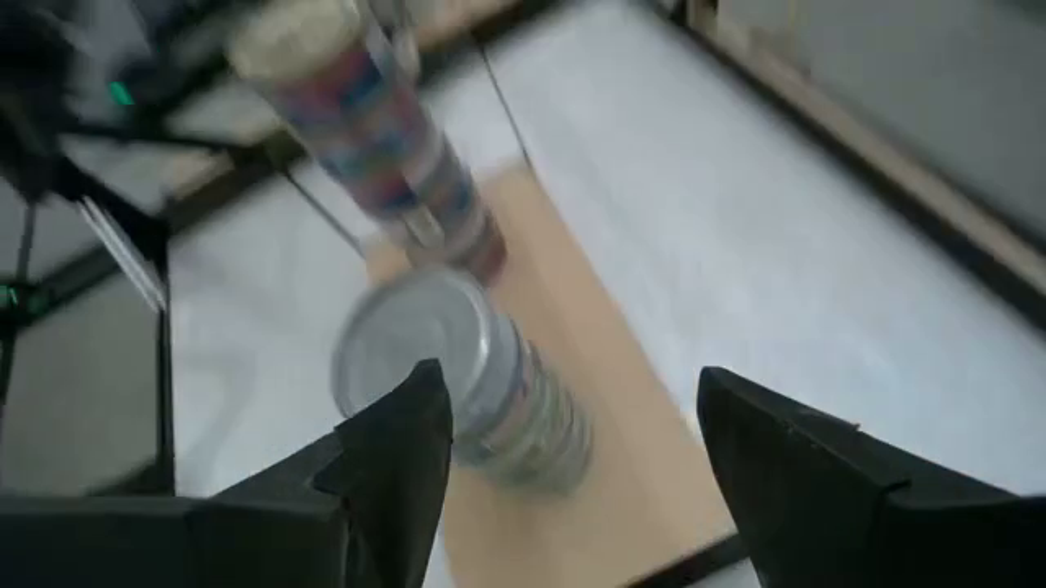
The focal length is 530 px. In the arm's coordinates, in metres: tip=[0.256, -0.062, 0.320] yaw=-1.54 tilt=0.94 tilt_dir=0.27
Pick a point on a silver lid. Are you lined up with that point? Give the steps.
Silver lid: at (427, 317)
Where the gripper would land if it went straight down: (679, 540)
Error right in the picture ≈ -0.087 m
Error up in the picture ≈ 0.076 m
Picture right, in the arm's axes = (cos(yaw), sin(yaw)) = (cos(-1.54), sin(-1.54)) = (0.031, -1.000)
Picture up, in the arm's axes = (-sin(yaw), cos(yaw)) = (1.000, 0.031)
Move = error right × picture right + error up × picture up = -0.087 × (0.031, -1.000) + 0.076 × (1.000, 0.031) = (0.073, 0.089) m
New position = tip + move = (0.256, -0.062) + (0.073, 0.089) = (0.329, 0.027) m
Length of the move = √(0.073² + 0.089²) = 0.115 m
Lined up (within 0.02 m)? 0.115 ≥ 0.02, so no
